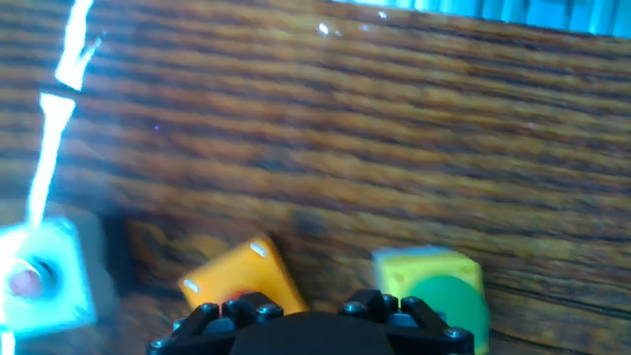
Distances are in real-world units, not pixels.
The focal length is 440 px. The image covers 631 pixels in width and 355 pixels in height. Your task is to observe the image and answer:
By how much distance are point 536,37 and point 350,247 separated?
25.4 cm

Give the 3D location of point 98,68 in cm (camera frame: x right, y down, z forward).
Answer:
(-20.1, -9.5, 40.8)

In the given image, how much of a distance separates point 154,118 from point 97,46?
0.274 feet

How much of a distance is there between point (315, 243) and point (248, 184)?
81 mm

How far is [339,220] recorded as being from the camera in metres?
0.407

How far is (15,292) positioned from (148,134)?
0.163 meters

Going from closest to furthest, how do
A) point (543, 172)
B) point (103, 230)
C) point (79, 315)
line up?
point (79, 315) < point (103, 230) < point (543, 172)

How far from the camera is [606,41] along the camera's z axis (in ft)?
1.327

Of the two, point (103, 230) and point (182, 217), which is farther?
point (182, 217)

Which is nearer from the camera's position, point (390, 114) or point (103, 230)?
point (103, 230)

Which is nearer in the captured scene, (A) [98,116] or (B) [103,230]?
(B) [103,230]

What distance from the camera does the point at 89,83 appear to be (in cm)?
40.8

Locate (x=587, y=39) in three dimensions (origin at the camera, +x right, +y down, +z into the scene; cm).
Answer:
(24.3, -12.1, 40.5)

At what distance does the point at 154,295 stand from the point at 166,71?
0.204m

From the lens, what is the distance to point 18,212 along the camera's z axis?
0.408 metres

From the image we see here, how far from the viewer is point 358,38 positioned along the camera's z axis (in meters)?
0.407

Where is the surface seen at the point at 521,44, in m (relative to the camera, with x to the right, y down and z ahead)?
(0.183, -0.116, 0.405)

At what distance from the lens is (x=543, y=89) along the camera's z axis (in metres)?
0.405

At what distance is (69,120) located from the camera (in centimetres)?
40.8

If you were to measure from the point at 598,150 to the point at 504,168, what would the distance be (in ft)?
0.284

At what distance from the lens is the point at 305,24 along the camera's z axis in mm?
407

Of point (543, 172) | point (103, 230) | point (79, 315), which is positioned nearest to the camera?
point (79, 315)

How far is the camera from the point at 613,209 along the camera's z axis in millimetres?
404
